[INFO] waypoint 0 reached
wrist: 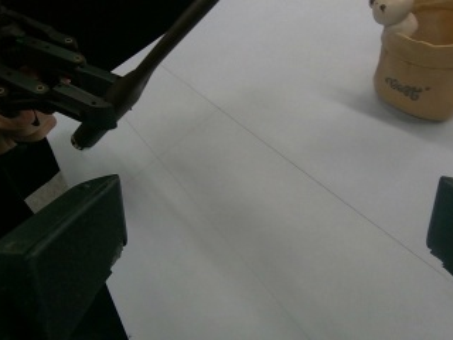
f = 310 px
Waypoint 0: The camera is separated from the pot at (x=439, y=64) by 208 mm.
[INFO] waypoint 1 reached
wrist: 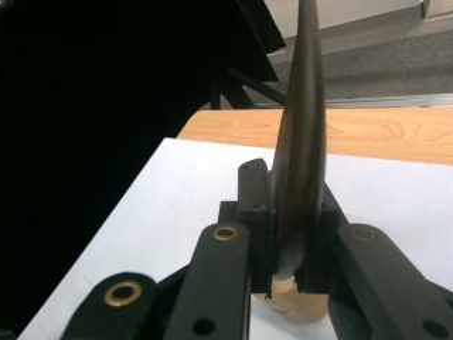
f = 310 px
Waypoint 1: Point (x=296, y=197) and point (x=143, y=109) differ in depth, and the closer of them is point (x=296, y=197).
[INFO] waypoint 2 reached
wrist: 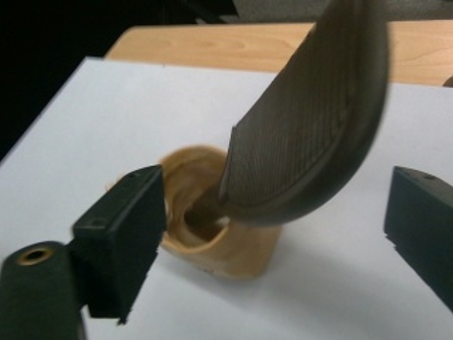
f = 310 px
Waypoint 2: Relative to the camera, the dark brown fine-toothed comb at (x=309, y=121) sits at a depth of 75 mm.
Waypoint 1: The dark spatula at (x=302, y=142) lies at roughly 68 mm from the camera.
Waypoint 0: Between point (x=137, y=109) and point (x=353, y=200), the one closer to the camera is point (x=353, y=200).
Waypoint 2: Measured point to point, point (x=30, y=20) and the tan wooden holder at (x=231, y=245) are 1122 mm apart.
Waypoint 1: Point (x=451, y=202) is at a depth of 274 mm.
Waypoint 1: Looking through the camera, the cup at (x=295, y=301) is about 243 mm away.
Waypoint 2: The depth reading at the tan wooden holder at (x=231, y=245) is 171 mm.
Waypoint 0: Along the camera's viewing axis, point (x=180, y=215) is 300 mm out.
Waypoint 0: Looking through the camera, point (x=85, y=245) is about 71 mm away.
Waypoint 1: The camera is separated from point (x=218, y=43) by 1403 mm.
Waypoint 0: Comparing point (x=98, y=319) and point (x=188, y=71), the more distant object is point (x=188, y=71).
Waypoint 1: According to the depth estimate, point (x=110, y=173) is 1237 mm from the camera.
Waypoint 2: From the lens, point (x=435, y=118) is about 217 mm away.
